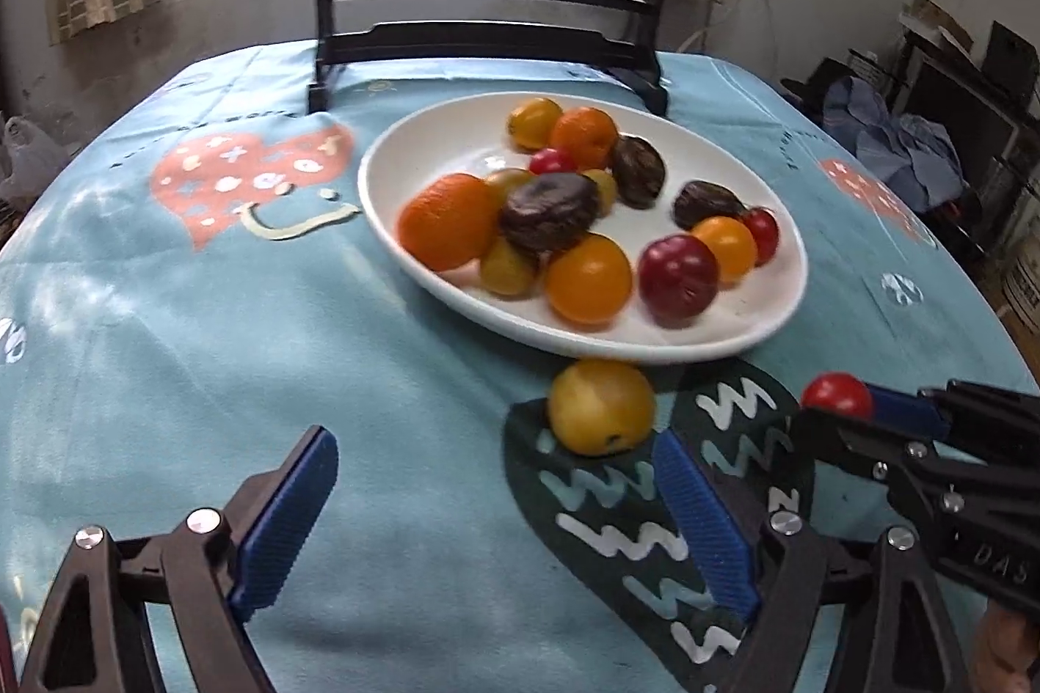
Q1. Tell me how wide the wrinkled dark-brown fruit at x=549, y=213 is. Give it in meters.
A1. 0.040 meters.

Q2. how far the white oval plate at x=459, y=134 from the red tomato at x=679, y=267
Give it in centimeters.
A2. 18.2 centimeters.

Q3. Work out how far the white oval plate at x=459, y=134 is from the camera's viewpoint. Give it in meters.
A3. 0.291 meters.

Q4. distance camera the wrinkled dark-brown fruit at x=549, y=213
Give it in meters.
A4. 0.167 meters.

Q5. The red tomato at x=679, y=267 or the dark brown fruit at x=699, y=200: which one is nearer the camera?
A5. The red tomato.

